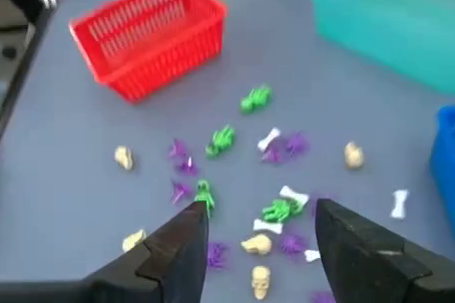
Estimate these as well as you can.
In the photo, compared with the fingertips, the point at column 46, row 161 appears higher.
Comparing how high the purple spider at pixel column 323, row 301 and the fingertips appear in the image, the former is lower.
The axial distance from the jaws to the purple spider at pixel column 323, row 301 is 103 mm.
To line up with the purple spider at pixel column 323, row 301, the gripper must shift right.
